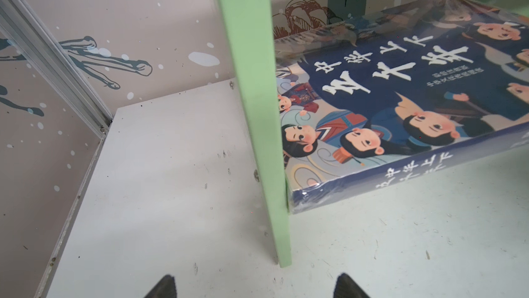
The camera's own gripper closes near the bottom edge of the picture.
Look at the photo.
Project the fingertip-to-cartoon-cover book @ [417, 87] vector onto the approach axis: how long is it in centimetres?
9.0
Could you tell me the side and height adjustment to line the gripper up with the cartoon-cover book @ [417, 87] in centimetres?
11.5 right / 6.5 up
